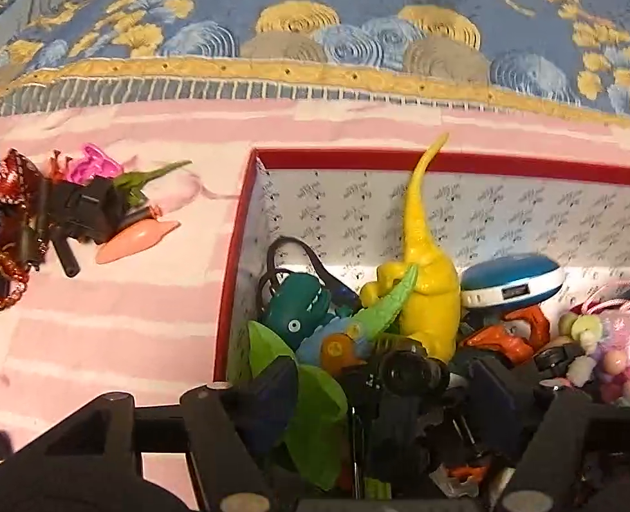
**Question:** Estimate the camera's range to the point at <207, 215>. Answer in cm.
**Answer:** 34.0 centimeters

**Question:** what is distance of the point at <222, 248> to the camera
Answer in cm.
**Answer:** 32.4 centimeters

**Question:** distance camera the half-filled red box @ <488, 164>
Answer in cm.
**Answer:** 22.5 centimeters

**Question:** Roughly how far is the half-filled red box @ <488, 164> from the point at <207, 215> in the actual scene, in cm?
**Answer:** 20.1 centimeters

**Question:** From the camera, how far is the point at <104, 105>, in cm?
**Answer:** 42.1 centimeters

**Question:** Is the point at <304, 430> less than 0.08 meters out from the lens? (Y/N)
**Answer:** N

